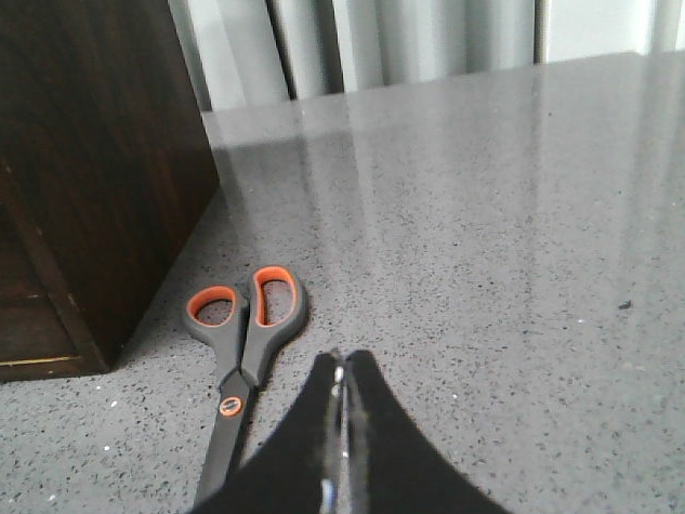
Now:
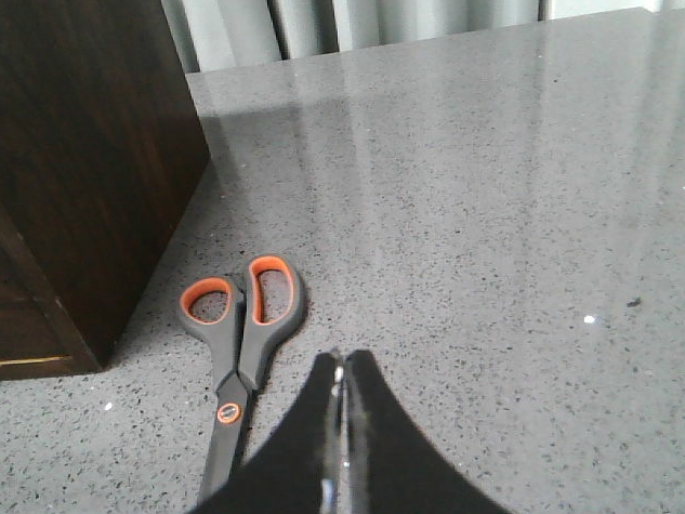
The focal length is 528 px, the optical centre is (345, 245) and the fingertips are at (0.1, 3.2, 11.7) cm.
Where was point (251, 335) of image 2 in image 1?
[254, 337]
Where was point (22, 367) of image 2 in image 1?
[31, 367]
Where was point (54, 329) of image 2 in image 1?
[66, 327]
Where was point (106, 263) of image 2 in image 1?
[117, 269]
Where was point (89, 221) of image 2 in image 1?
[103, 227]
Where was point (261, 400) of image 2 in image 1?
[263, 396]
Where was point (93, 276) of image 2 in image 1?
[105, 279]
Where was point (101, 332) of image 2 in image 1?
[110, 332]
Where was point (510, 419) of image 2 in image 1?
[504, 411]
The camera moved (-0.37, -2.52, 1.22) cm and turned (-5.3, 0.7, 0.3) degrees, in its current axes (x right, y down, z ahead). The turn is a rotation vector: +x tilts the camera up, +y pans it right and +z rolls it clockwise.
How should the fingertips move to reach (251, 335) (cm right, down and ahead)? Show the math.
In image 1: (254, 337)
Lens distortion: small
Without the rotation = (254, 337) rotated by (5.3, -0.7, -0.3) degrees = (249, 288)
Disparity in y = 288 − 335 = -47 px
Pixels from centre = 288 − 245 = 43 px
Depth = (focal length × move down − pixels from centre × move ahead) / disparity = (528 × (-2.52) − 43 × 1.22) / (-47) = (-1330.56 − 52.46) / (-47) = -1383.02 / (-47) = 29.4 cm
Right of the camera = (x − centre x) × depth / focal length = (251 − 345) × 29.4 / 528 = -5.2 cm
Down from the camera = (y − centre y) × depth / focal length = (335 − 245) × 29.4 / 528 = 5.0 cm
Offset = (right, down, depth) − fingertips = (-5.2, 5.0, 29.4) − (0.1, 3.2, 11.7) = (-5.3, 1.8, 17.7) cm
Between the fingers? no
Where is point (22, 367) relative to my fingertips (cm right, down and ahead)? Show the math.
In image 1: (31, 367)
Lens distortion: small
Without the rotation = (31, 367) rotated by (5.3, -0.7, -0.3) degrees = (28, 319)
Disparity in y = 319 − 367 = -48 px
Pixels from centre = 319 − 245 = 74 px
Depth = (focal length × move down − pixels from centre × move ahead) / disparity = (528 × (-2.52) − 74 × 1.22) / (-48) = (-1330.56 − 90.28) / (-48) = -1420.84 / (-48) = 29.6 cm
Right of the camera ≈ -17.9 cm
Down from the camera ≈ 6.8 cm
Offset = (right, down, depth) − fingertips = (-17.9, 6.8, 29.6) − (0.1, 3.2, 11.7) = (-18.0, 3.6, 17.9) cm
Between the fingers? no
